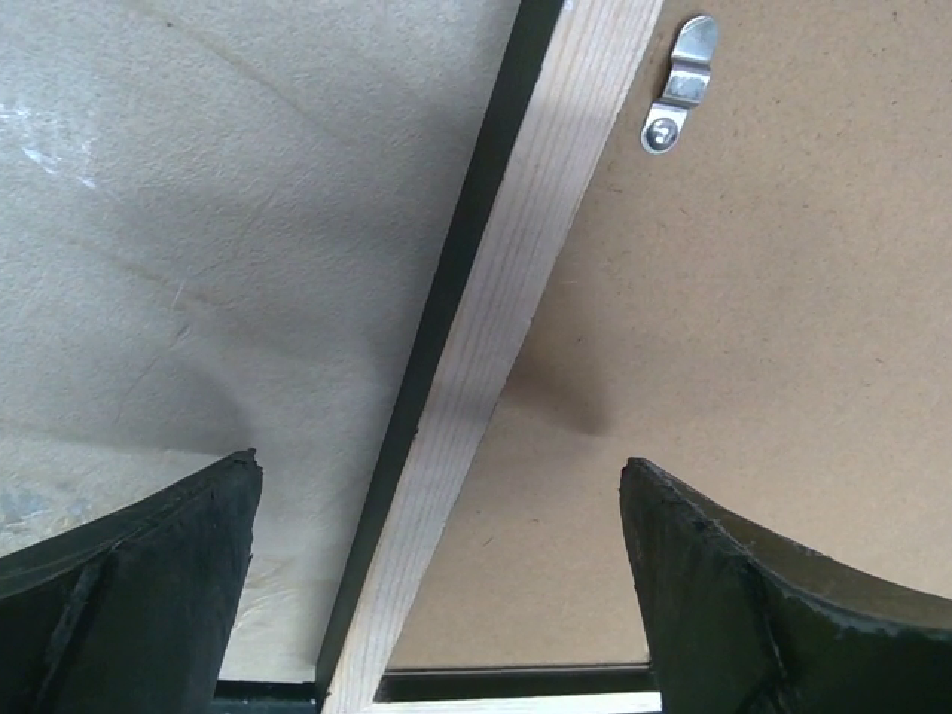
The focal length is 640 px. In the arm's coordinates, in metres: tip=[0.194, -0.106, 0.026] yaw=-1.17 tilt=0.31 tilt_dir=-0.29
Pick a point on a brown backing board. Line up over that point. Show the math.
Brown backing board: pixel (814, 333)
Going straight down, the gripper lands at: (439, 458)
Offset right in the image ≈ 0.101 m
Offset up in the image ≈ 0.017 m
Image right, in the arm's axes = (cos(yaw), sin(yaw)) = (cos(-1.17), sin(-1.17)) = (0.390, -0.921)
Image up, in the arm's axes = (-sin(yaw), cos(yaw)) = (0.921, 0.390)
Move = offset right * image right + offset up * image up = 0.101 * (0.390, -0.921) + 0.017 * (0.921, 0.390) = (0.055, -0.086) m
Target = tip + move = (0.194, -0.106) + (0.055, -0.086) = (0.249, -0.192) m
Length of the move = sqrt(0.055^2 + (-0.086)^2) = 0.102 m
Already lined up (within 0.02 m)? 0.102 >= 0.02, so no
